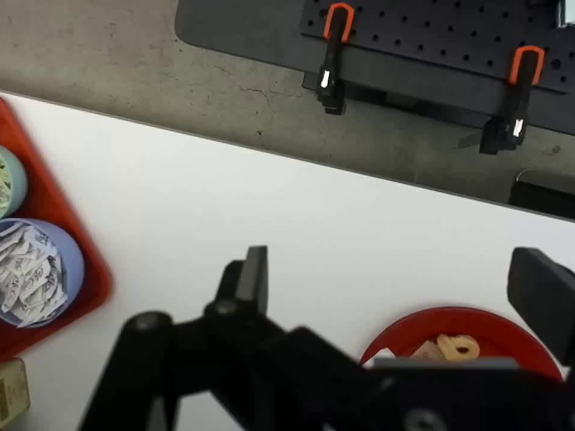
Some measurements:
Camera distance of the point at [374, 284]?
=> 0.576 m
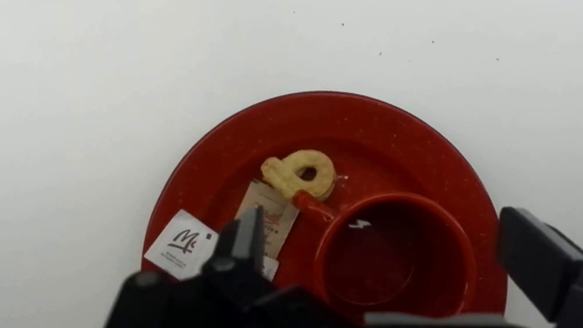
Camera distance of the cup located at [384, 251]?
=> 0.315 m
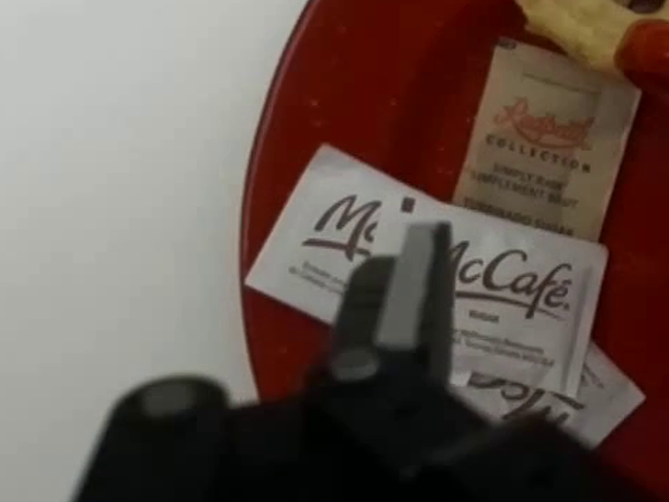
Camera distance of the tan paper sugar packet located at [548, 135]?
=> 0.272 m
